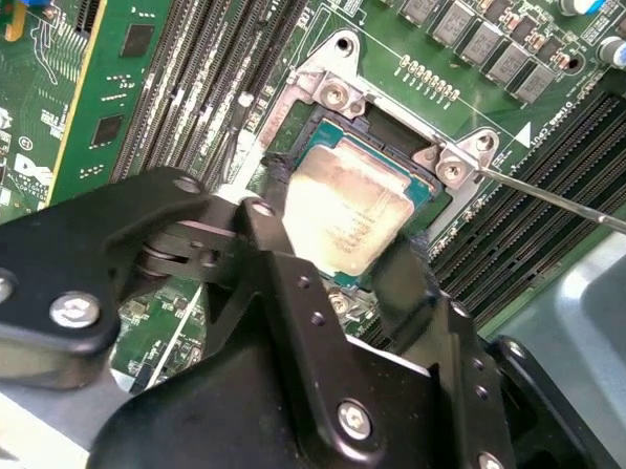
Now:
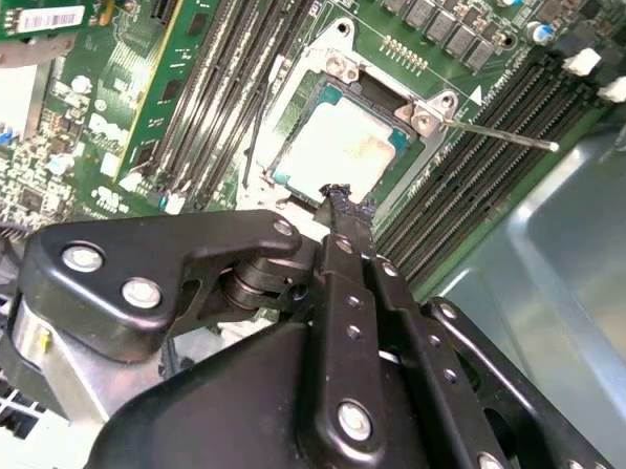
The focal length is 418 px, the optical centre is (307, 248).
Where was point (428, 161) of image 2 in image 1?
[455, 216]
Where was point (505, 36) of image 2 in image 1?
[570, 56]
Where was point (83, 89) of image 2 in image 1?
[0, 123]
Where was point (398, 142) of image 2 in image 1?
[418, 195]
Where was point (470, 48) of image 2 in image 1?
[519, 73]
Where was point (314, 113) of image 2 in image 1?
[305, 158]
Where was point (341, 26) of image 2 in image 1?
[341, 43]
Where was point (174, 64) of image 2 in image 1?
[108, 96]
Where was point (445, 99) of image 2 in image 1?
[481, 139]
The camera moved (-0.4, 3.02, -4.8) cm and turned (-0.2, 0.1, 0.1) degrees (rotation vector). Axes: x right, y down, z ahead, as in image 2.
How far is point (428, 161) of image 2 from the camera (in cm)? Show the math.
Match in image 1: (455, 216)
Lens distortion: small
Corrected for the turn = (455, 216) rotated by (0.2, -0.1, -0.1) degrees = (454, 214)
Disparity in y = 214 - 161 = 53 px
Pixels from centre = 214 - 248 = -34 px
Depth = (focal length * move down - pixels from centre * move ahead) / disparity = (418 * 3.02 - (-34) * (-4.8)) / 53 = (1262.36 - 163.2) / 53 = 1099.16 / 53 = 20.7 cm
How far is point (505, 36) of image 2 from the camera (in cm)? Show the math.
Match in image 1: (570, 56)
Lens distortion: small
Corrected for the turn = (570, 56) rotated by (0.2, -0.1, -0.1) degrees = (569, 54)
Disparity in x = 569 - 505 = 64 px
Pixels from centre = 569 - 307 = 262 px
Depth = (focal length * move right - pixels from centre * move ahead) / disparity = (418 * (-0.4) - 262 * (-4.8)) / 64 = (-167.2 - (-1257.6)) / 64 = 1090.4 / 64 = 17.0 cm
